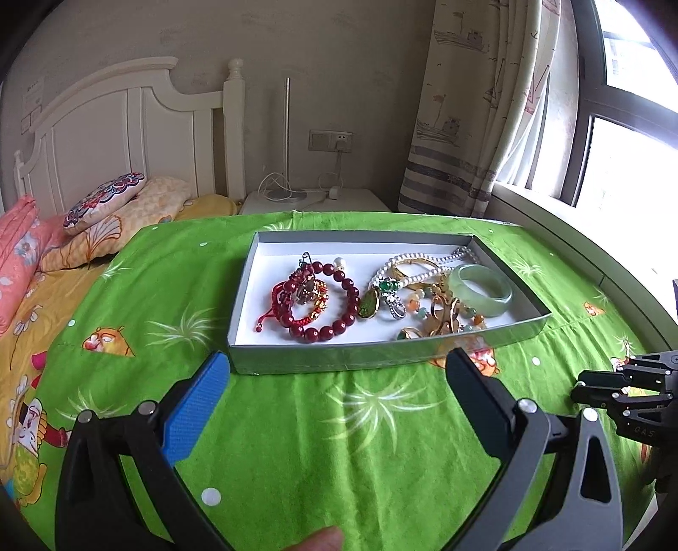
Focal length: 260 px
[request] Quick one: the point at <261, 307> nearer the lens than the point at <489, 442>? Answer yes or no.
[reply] no
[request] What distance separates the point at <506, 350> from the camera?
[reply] around 20.4 cm
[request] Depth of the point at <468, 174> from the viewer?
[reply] around 71.1 cm
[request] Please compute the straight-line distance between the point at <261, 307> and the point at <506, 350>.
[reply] around 23.4 cm
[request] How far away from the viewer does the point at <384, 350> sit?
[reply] around 17.2 cm
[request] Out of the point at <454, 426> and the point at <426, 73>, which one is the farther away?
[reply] the point at <426, 73>
